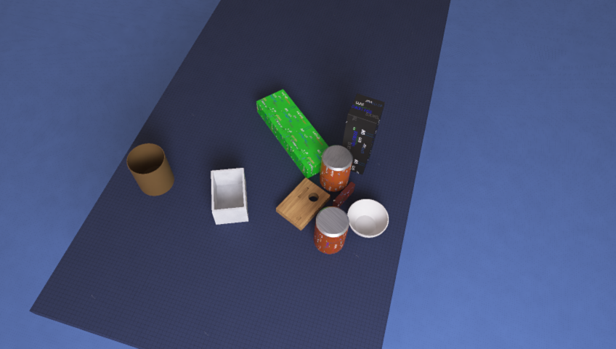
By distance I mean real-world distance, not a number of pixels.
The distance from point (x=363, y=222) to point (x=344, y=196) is 78mm.
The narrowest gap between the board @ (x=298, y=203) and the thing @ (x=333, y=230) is 29mm.
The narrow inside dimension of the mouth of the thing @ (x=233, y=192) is 69mm.
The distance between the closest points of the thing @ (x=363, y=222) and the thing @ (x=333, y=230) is 14mm.
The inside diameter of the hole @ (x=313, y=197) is 26mm.
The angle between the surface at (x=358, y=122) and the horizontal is 90°.
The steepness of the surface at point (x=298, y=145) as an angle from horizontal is 0°.
